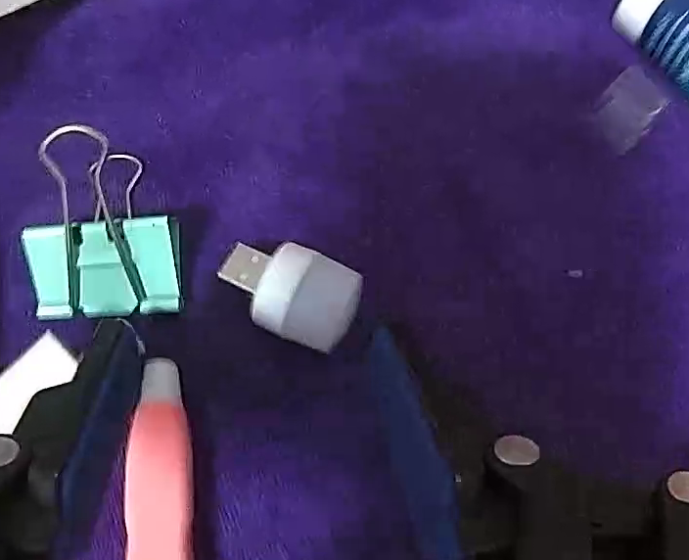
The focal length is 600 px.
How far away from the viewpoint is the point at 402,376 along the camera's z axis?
101 mm

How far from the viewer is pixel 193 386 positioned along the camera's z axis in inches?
6.09

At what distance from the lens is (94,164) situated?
6.87 inches

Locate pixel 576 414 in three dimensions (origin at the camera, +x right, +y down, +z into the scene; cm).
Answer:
(6.7, 4.0, 16.2)

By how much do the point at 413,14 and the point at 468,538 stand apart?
180 mm

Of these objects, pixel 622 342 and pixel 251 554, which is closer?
pixel 251 554

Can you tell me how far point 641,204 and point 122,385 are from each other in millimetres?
172

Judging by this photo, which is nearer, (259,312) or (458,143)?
(259,312)

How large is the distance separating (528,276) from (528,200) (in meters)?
0.03

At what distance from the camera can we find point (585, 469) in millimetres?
156

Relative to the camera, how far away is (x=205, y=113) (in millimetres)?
184

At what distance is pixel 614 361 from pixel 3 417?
165mm

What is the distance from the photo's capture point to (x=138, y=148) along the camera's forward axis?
178 mm

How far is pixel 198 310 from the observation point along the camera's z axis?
0.532ft

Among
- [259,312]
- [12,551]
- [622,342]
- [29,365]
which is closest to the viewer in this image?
[12,551]

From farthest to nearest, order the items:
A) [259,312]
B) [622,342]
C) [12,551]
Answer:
[622,342] > [259,312] > [12,551]

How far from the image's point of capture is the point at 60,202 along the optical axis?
0.17 meters

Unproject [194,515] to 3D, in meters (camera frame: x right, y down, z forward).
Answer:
(-0.035, 0.060, 0.140)

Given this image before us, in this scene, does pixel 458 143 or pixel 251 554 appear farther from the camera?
pixel 458 143

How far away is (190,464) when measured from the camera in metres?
0.14

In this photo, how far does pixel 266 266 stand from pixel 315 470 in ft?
0.18

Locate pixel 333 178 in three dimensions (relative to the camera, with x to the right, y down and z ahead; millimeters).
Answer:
(-3, -31, 182)

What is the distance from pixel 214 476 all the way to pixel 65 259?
2.74 inches
